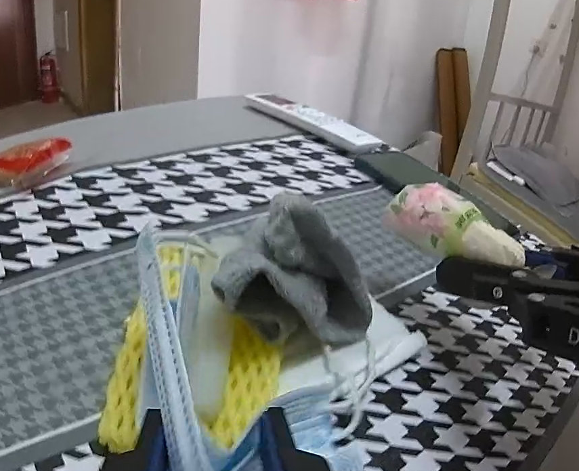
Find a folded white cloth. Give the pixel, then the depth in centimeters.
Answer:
(389,342), 20.4 centimeters

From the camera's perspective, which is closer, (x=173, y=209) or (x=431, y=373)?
(x=431, y=373)

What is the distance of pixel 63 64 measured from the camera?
9.155 feet

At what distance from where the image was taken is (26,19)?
267.9cm

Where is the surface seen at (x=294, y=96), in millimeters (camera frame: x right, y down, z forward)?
(34, -546, 1581)

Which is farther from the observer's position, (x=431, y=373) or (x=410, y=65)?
(x=410, y=65)

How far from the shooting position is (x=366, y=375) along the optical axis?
0.615ft

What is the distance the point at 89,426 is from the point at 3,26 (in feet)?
12.45

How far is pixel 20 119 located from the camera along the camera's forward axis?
2.65 meters

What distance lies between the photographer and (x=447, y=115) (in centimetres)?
213.0

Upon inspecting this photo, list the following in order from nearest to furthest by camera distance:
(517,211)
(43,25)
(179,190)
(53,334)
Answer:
(53,334)
(179,190)
(517,211)
(43,25)

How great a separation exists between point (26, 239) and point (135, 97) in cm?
174.2

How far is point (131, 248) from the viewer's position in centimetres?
24.5

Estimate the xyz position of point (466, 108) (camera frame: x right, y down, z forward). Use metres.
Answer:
(1.009, -0.736, 2.131)

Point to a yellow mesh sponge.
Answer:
(125, 383)

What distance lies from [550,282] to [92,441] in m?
0.20

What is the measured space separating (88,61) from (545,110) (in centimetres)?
258.3

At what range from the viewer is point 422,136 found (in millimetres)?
2111

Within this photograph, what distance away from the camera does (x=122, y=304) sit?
0.20 meters
